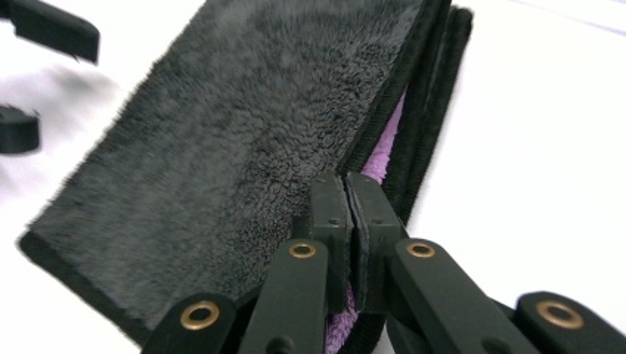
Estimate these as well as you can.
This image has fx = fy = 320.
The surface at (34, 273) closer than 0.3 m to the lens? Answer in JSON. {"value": true}
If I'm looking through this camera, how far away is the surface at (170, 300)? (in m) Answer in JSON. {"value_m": 0.105}
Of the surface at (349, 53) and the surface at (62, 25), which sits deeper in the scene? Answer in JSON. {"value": "surface at (62, 25)"}
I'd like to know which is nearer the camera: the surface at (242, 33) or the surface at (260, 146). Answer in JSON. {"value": "surface at (260, 146)"}
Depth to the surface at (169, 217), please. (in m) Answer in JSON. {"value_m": 0.123}
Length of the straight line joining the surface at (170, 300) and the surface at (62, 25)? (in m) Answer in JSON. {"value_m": 0.169}
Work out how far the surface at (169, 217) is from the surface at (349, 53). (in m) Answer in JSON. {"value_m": 0.098}
